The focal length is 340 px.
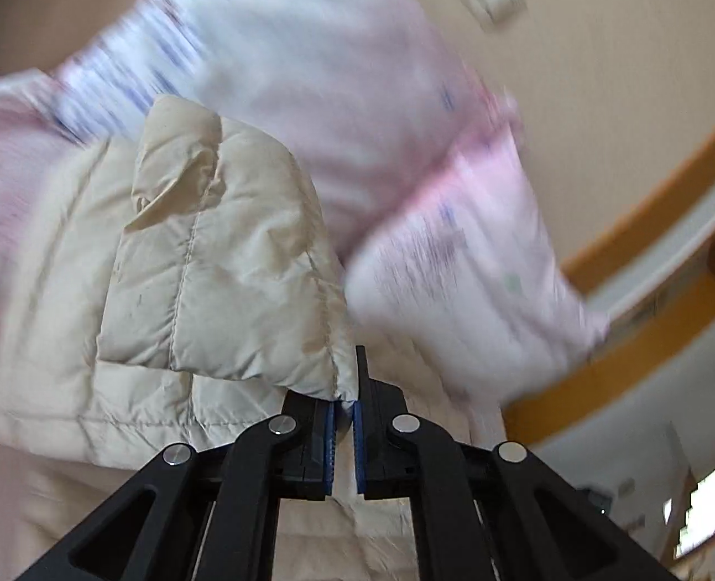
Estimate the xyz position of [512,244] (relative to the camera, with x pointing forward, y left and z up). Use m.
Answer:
(0.373, -0.184, 0.052)

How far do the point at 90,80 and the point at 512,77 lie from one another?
0.503 m

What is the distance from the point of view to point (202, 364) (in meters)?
0.085

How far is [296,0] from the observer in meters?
0.220

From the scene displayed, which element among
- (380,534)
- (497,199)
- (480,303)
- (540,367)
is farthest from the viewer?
(540,367)

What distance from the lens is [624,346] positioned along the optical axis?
1.379 metres

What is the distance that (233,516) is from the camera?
0.048 meters

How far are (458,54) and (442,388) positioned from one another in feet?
1.574

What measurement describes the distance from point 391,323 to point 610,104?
1.676 ft

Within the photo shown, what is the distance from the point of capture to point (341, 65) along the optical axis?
0.267m

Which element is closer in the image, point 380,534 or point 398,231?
point 380,534

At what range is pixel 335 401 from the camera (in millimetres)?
91

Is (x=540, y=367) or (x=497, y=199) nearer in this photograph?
(x=497, y=199)

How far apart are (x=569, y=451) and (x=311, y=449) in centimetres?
240.4

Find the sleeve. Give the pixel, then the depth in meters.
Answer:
[219,255], 0.094 meters

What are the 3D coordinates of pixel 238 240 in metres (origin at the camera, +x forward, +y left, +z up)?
(0.097, 0.036, 0.015)

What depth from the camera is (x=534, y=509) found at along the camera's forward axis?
0.160 feet

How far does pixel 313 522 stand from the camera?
0.747 ft
